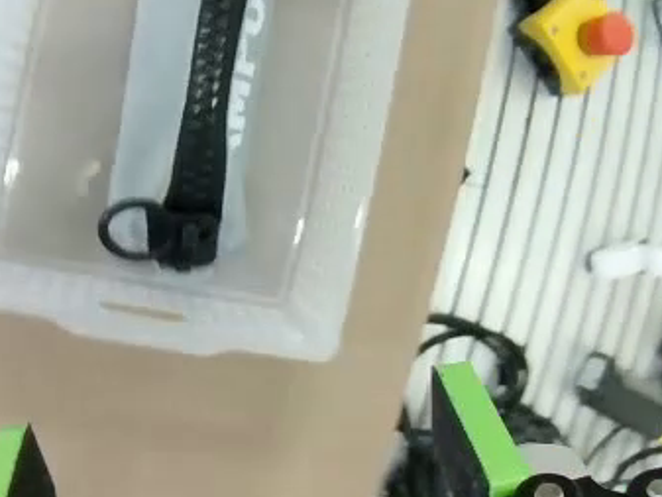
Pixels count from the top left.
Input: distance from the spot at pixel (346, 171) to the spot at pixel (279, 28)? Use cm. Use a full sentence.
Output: In the real scene, the spot at pixel (346, 171) and the spot at pixel (279, 28) are separated by 10.2 cm, point to point.
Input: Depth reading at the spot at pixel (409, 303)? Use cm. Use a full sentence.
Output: The spot at pixel (409, 303) appears at a camera distance of 47.9 cm.
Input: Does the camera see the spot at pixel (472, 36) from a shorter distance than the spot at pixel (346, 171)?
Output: no
